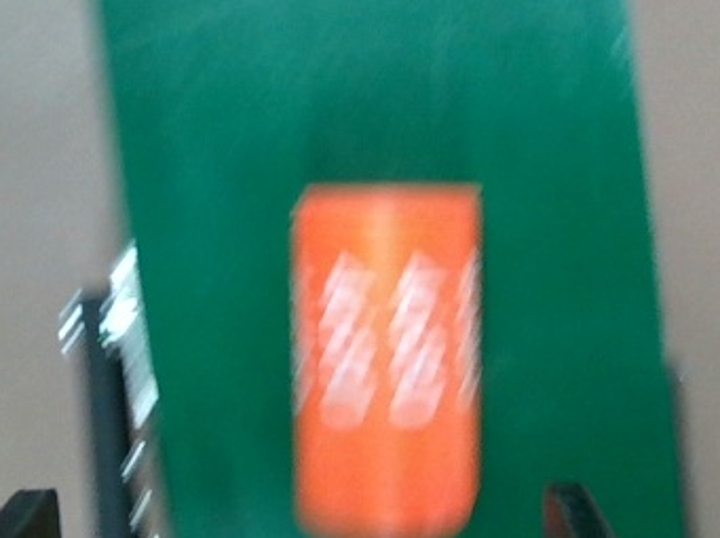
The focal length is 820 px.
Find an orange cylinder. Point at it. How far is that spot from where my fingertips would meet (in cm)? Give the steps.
Where the fingertips would meet: pixel (307, 503), depth ≈ 16.4 cm
Orange cylinder: pixel (387, 366), depth ≈ 19.7 cm
Ahead = object depth − fingertip depth = 19.7 − 16.4 = 3.3 cm
Right of the fingertips ≈ 1.7 cm
Down from the fingertips ≈ -2.1 cm
Distance = √(ahead² + right² + down²) = √(3.3² + 1.7² + (-2.1)²) = 4.3 cm
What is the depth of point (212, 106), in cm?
22.3
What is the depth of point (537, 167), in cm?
22.9
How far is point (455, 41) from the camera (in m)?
0.226
